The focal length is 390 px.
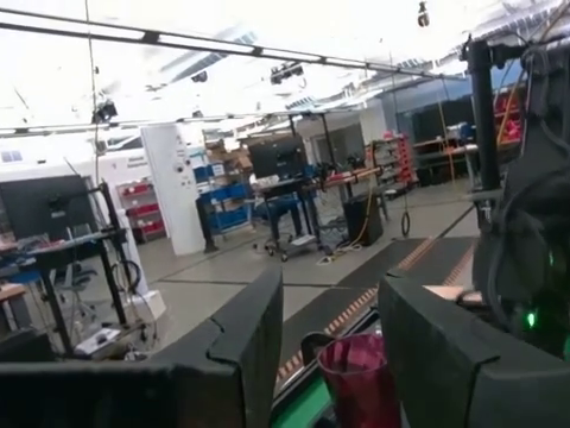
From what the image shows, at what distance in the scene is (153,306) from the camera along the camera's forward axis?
3.607m

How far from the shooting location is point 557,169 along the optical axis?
14.61 inches

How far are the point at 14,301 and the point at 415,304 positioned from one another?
3087 millimetres

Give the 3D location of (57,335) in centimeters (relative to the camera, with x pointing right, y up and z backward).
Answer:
(-183.0, -98.1, -311.6)

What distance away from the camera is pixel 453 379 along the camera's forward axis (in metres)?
0.063

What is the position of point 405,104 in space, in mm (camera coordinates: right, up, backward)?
(1807, 1642, -5705)

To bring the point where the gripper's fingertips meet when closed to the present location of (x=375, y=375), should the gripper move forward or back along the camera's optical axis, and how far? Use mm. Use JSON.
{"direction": "forward", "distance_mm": 289}

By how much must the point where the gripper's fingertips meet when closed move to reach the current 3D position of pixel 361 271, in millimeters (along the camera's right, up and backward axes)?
(718, -528, -3531)

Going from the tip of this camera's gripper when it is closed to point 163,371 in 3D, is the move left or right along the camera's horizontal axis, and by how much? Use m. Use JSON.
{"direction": "left", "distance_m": 0.024}

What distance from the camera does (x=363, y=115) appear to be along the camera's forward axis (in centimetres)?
583.0

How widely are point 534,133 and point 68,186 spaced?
3.358m

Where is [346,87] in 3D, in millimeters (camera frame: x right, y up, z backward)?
(935, 1922, -5835)

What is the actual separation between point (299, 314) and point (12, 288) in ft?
6.429

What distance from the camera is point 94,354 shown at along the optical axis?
292.9cm

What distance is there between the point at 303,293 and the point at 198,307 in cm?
109.1

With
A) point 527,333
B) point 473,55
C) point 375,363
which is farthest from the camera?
point 473,55

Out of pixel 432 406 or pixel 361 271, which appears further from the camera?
pixel 361 271

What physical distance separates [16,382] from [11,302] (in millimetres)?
3102

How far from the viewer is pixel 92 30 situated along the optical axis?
270.7 cm

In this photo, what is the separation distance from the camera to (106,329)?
3.313 metres

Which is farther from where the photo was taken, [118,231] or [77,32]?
[118,231]

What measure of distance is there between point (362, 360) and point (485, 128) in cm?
82.8

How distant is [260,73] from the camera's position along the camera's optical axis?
5.790m

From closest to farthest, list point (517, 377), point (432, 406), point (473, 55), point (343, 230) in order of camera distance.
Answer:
point (517, 377) → point (432, 406) → point (473, 55) → point (343, 230)

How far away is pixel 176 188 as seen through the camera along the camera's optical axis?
597.0 centimetres

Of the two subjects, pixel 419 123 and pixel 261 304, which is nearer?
pixel 261 304

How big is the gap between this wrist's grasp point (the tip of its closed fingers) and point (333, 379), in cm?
34.4
